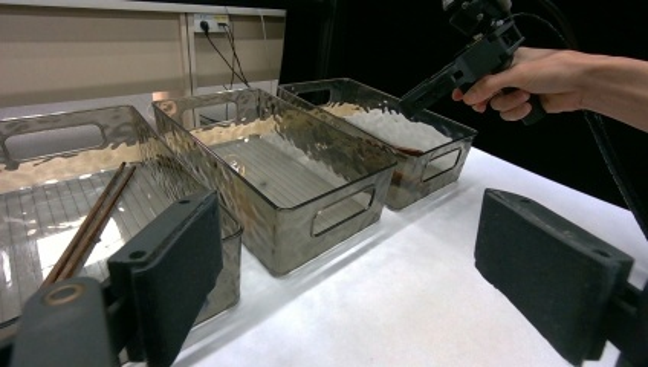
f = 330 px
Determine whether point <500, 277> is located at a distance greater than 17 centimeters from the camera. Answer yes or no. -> no
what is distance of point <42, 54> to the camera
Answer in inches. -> 45.6 inches
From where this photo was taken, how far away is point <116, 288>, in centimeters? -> 6.5 centimeters
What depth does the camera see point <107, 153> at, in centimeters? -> 38.9 centimeters
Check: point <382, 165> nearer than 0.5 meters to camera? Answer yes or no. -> yes
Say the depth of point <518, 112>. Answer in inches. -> 14.6 inches
